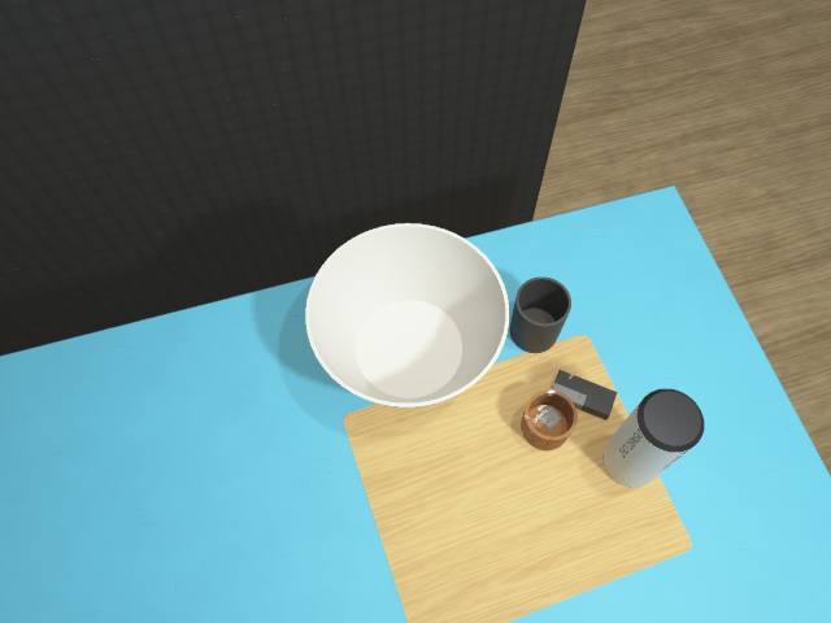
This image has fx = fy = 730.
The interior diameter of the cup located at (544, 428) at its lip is 4.2 centimetres.
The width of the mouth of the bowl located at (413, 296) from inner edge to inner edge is 18.0 centimetres.
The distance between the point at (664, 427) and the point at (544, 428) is 15.2 centimetres.
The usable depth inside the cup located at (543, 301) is 6.2 centimetres.
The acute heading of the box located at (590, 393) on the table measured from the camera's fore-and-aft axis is 65°.
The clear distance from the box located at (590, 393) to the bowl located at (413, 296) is 8.0 centimetres.
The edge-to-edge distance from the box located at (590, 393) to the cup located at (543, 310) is 2.7 centimetres.
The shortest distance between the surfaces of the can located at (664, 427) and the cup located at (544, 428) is 3.4 centimetres.
